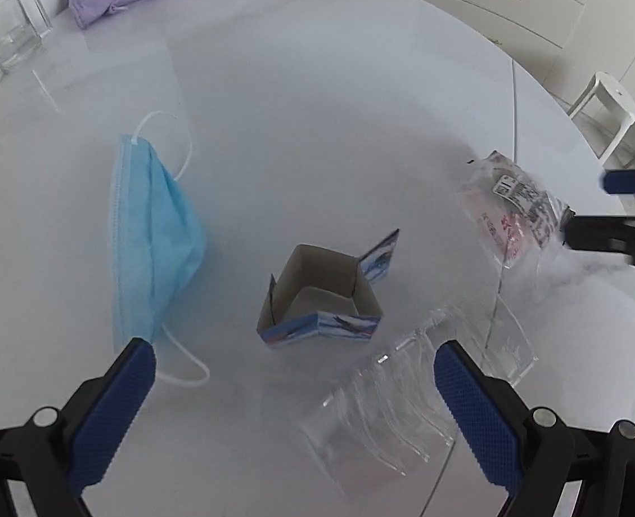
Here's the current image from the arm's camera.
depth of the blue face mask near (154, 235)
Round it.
about 17 centimeters
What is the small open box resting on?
On the white table
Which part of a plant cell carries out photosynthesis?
The chloroplast
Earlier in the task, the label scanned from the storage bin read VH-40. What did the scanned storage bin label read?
The storage bin label read VH-40.
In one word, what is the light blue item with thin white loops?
Mask
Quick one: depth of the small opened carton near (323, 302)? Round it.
about 21 centimeters
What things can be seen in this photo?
A blue face mask, a small open box, a clear plastic tray, a crumpled clear wrapper, part of a clear glass, something purple and a white stool are in view around a white table.
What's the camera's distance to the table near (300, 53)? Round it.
about 32 centimeters
